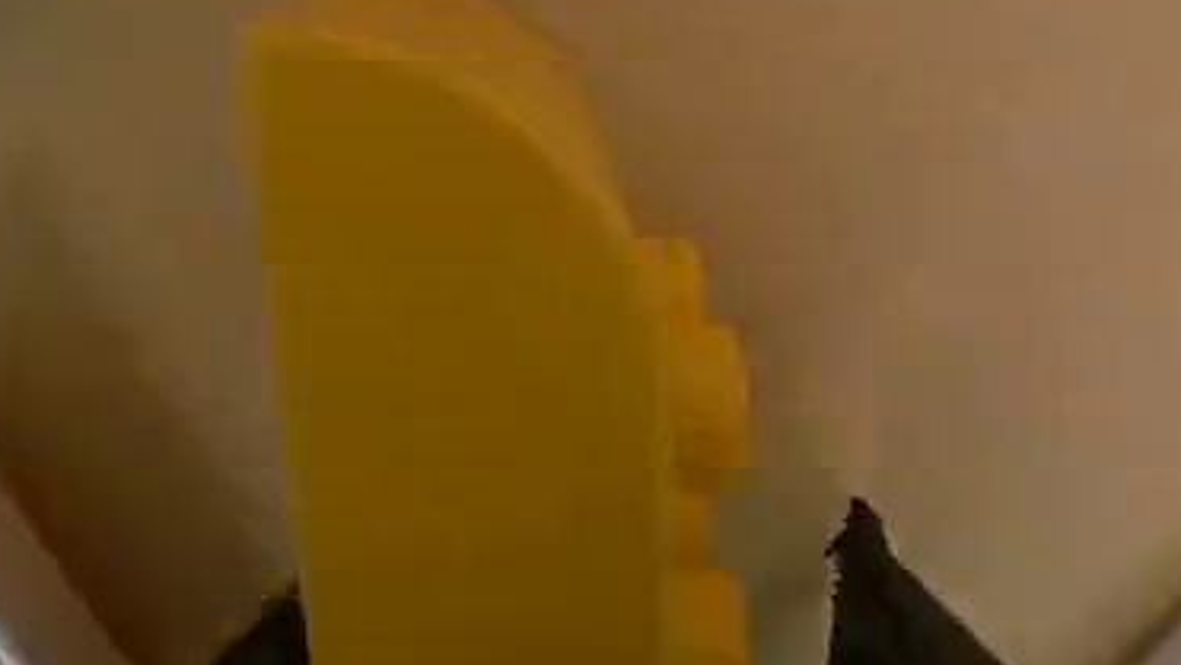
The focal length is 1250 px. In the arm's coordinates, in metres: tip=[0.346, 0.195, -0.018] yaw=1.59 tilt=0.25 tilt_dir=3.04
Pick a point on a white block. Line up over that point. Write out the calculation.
White block: pixel (14, 548)
Where the gripper would land: (600, 625)
Offset right in the picture ≈ -0.043 m
Offset up in the picture ≈ 0.008 m
Picture right, in the arm's axes = (cos(yaw), sin(yaw)) = (cos(1.59), sin(1.59)) = (-0.019, 1.000)
Picture up, in the arm's axes = (-sin(yaw), cos(yaw)) = (-1.000, -0.019)
Move = offset right · picture right + offset up · picture up = -0.043 · (-0.019, 1.000) + 0.008 · (-1.000, -0.019) = (-0.007, -0.043) m
Goal = tip + move = (0.346, 0.195) + (-0.007, -0.043) = (0.339, 0.152) m
Distance to move = √((-0.007)² + (-0.043)²) = 0.044 m
Lined up to begin with (within 0.02 m)? 0.044 ≥ 0.02, so no
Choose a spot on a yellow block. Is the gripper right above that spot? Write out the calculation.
Yellow block: pixel (453, 447)
Where the gripper would land: (600, 625)
Offset right in the picture ≈ -0.009 m
Offset up in the picture ≈ 0.025 m
Picture right, in the arm's axes = (cos(yaw), sin(yaw)) = (cos(1.59), sin(1.59)) = (-0.019, 1.000)
Picture up, in the arm's axes = (-sin(yaw), cos(yaw)) = (-1.000, -0.019)
Move = offset right · picture right + offset up · picture up = -0.009 · (-0.019, 1.000) + 0.025 · (-1.000, -0.019) = (-0.025, -0.009) m
Goal = tip + move = (0.346, 0.195) + (-0.025, -0.009) = (0.321, 0.186) m
Distance to move = √((-0.025)² + (-0.009)²) = 0.027 m
Lined up (within 0.02 m)? 0.027 ≥ 0.02, so no
